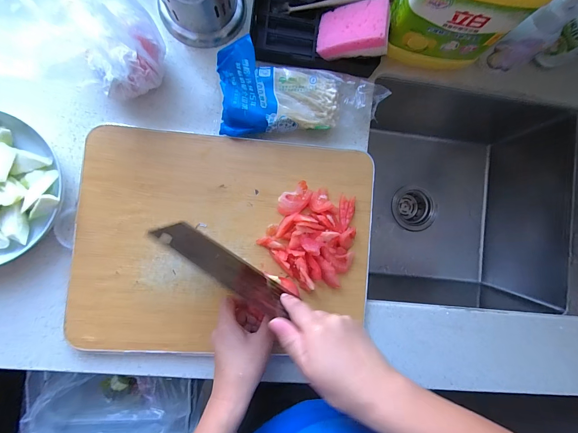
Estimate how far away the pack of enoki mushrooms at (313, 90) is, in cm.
40.0
